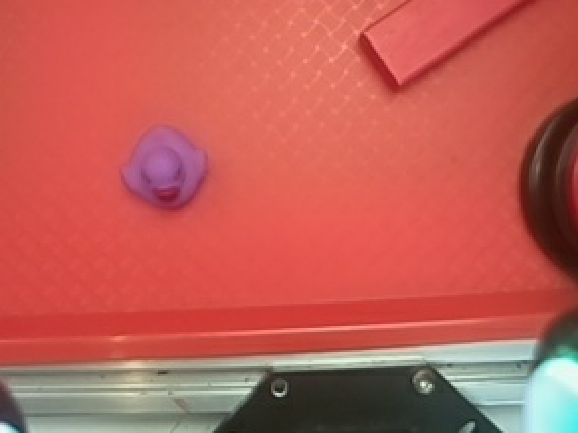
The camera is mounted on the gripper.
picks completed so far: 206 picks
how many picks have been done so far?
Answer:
206 picks
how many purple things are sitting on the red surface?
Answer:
there's just one purple thing on it.
Depth of the red tray seen at column 81, row 288 from the viewer? A rough figure will do. Say it as you would aloud.
Answer:
thirty centimetres
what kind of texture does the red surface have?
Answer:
it has a faint woven-looking, crisscross texture.
At what distance from the camera does the spot at column 31, row 168 appear? A rough figure will do. Say it as you would aloud.
Answer:
thirty centimetres
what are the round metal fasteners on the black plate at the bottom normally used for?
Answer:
they're normally used to hold parts together.
